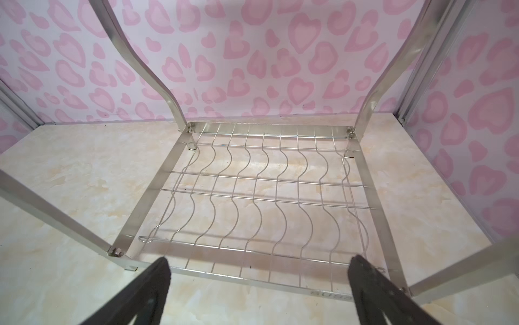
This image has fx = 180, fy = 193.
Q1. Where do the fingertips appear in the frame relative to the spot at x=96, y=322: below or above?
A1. Above.

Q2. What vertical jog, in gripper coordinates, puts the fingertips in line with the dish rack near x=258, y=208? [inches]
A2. 5.4 in down.

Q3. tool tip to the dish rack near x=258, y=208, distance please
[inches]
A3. Roughly 9.9 in.

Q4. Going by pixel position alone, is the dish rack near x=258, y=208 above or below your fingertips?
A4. Above.

